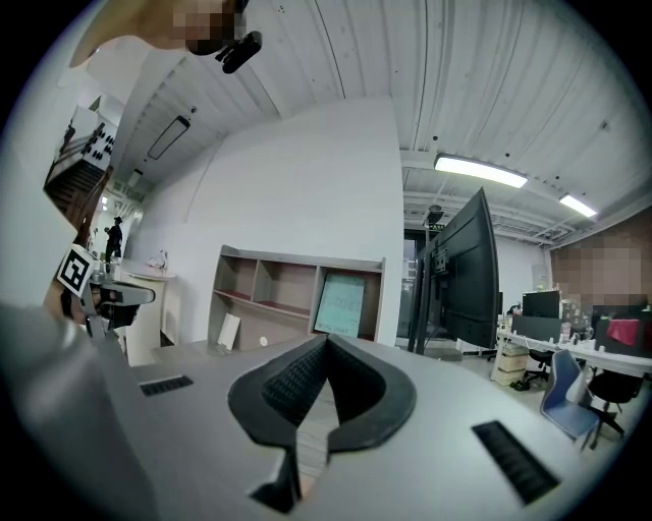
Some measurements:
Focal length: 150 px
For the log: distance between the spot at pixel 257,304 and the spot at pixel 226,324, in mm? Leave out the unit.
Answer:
387
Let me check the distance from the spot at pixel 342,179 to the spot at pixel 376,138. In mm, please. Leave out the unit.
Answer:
415
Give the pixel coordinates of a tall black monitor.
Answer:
465,269
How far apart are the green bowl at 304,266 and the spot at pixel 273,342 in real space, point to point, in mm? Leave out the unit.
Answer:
can't see any green bowl
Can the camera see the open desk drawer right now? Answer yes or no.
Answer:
no
